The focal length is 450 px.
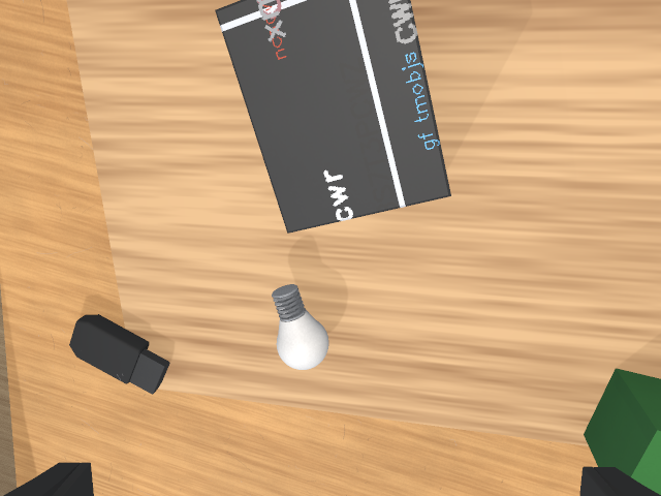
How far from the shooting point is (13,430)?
0.896 feet

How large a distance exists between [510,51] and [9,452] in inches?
64.63

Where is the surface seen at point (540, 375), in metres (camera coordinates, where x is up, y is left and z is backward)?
(-0.055, -0.091, -0.195)

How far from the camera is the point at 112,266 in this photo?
21.8 centimetres

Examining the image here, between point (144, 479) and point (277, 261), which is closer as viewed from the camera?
point (277, 261)

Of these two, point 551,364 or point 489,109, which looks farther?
point 551,364

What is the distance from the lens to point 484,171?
0.17 meters

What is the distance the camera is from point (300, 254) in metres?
0.20

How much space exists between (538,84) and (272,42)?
0.09 meters

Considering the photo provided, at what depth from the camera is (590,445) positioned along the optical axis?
194 mm

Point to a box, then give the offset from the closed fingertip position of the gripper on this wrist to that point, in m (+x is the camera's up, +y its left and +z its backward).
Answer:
(337, 105), offset (0.092, -0.001, -0.040)

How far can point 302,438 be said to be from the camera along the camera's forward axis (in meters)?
0.23

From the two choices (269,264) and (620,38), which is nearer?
(620,38)

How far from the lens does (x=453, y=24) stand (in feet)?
0.51

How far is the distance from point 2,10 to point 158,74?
7.1 cm

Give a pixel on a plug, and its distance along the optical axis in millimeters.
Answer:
(118,352), 223 millimeters

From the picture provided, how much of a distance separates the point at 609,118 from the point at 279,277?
0.14 m

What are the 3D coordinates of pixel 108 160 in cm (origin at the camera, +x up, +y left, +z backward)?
(3.8, 9.7, -19.9)

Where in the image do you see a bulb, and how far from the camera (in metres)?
[298, 331], 0.188 metres

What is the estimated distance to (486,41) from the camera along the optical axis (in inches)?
6.14
